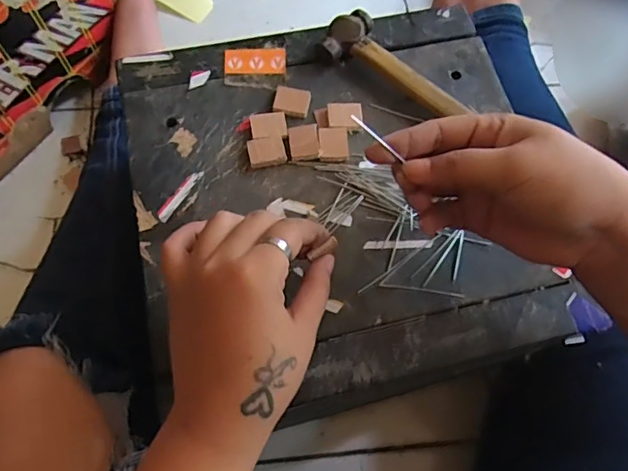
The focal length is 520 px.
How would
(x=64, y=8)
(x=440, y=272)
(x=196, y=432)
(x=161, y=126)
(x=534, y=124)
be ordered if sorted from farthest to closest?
(x=64, y=8)
(x=161, y=126)
(x=440, y=272)
(x=534, y=124)
(x=196, y=432)

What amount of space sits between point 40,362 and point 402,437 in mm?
316

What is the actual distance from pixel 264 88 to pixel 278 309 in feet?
0.65

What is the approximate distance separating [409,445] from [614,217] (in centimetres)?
32.4

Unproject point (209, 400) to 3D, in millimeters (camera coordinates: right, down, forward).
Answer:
(-48, 76, 239)

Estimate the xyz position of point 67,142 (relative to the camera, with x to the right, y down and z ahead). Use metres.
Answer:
(-0.284, -0.107, 0.596)

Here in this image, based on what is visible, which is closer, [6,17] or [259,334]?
[259,334]

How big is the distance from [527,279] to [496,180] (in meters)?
0.10

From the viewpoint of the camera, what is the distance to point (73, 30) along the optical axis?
0.55m

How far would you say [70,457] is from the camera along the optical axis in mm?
324

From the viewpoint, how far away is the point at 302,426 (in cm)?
48.2

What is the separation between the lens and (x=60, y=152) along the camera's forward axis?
592mm

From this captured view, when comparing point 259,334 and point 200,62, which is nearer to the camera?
point 259,334

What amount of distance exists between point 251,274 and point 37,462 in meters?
0.20

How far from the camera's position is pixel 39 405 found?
1.106 feet

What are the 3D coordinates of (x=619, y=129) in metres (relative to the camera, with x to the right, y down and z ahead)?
(0.326, -0.113, 0.553)

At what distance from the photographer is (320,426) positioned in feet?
1.59

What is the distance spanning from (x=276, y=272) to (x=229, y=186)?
0.12 m

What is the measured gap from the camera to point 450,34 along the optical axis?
1.333 ft

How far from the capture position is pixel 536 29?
0.69 meters

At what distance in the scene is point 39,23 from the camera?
0.51 m

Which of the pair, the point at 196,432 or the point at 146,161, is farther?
the point at 146,161

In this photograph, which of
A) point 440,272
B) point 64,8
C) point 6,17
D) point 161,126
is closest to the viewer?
point 440,272
